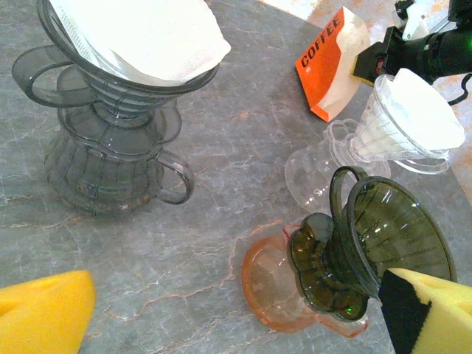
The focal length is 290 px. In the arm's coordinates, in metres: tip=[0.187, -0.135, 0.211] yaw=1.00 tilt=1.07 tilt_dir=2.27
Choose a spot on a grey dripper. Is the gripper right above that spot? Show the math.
Grey dripper: at (118, 88)
Going straight down, the gripper lands at: (128, 326)
Offset right in the image ≈ -0.051 m
Offset up in the image ≈ 0.109 m
Image right, in the arm's axes = (cos(yaw), sin(yaw)) = (cos(1.00), sin(1.00)) = (0.540, 0.841)
Image up, in the arm's axes = (-sin(yaw), cos(yaw)) = (-0.841, 0.540)
Move = offset right × image right + offset up × image up = -0.051 × (0.540, 0.841) + 0.109 × (-0.841, 0.540) = (-0.119, 0.016) m
Target = tip + move = (0.187, -0.135) + (-0.119, 0.016) = (0.068, -0.119) m
Distance to move = √((-0.119)² + 0.016²) = 0.120 m
Lined up (within 0.02 m)? 0.120 ≥ 0.02, so no
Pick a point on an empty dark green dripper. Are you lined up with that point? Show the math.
Empty dark green dripper: at (383, 243)
Going straight down, the gripper lands at: (128, 326)
Offset right in the image ≈ 0.186 m
Offset up in the image ≈ 0.062 m
Image right, in the arm's axes = (cos(yaw), sin(yaw)) = (cos(1.00), sin(1.00)) = (0.540, 0.841)
Image up, in the arm's axes = (-sin(yaw), cos(yaw)) = (-0.841, 0.540)
Move = offset right × image right + offset up × image up = 0.186 × (0.540, 0.841) + 0.062 × (-0.841, 0.540) = (0.048, 0.190) m
Target = tip + move = (0.187, -0.135) + (0.048, 0.190) = (0.235, 0.055) m
Distance to move = √(0.048² + 0.190²) = 0.196 m
Lined up (within 0.02 m)? 0.196 ≥ 0.02, so no
